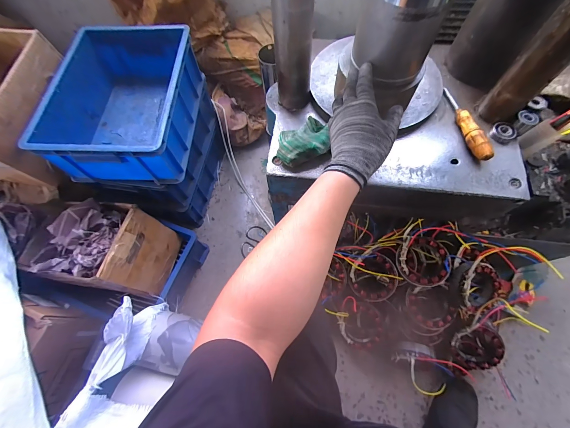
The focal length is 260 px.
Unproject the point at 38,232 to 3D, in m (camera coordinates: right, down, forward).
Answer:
(-0.687, 0.050, 0.725)

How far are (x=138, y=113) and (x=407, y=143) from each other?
0.74m

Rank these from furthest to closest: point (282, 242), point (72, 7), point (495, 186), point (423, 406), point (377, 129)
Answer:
point (72, 7)
point (423, 406)
point (495, 186)
point (377, 129)
point (282, 242)

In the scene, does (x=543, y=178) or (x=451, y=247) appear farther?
(x=451, y=247)

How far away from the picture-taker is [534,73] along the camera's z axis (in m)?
0.41

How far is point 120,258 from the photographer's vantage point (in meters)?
0.61

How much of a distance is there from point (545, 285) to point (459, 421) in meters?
0.50

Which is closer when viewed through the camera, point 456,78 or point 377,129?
point 377,129

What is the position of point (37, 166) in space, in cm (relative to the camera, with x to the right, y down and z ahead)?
(-62.9, -12.1, 66.2)

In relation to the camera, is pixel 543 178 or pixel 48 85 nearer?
pixel 543 178

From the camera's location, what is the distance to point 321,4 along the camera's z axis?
0.91 metres

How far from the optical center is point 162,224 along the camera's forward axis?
0.73 meters

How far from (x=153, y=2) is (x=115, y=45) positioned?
0.18 metres

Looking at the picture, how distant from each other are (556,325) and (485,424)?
1.205 feet

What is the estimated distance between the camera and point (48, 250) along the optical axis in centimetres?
72.5

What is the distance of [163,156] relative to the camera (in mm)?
576

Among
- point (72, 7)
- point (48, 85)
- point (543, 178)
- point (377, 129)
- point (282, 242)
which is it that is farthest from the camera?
point (72, 7)

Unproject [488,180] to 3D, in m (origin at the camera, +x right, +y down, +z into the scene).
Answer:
(0.361, -0.059, 0.462)

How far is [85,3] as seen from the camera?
3.490 feet

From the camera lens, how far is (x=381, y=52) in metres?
0.39

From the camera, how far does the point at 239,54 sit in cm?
86.9

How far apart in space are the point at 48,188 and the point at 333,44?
2.714 feet

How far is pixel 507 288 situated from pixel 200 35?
1277 mm
